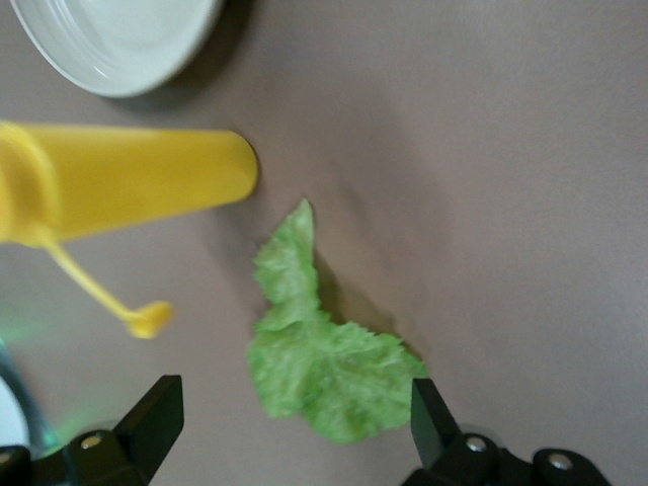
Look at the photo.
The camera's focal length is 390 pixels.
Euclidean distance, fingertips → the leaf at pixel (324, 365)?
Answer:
I estimate 9.6 cm.
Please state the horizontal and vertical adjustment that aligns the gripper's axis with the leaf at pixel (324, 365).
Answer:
It's 1.0 cm to the right and 3.0 cm down.
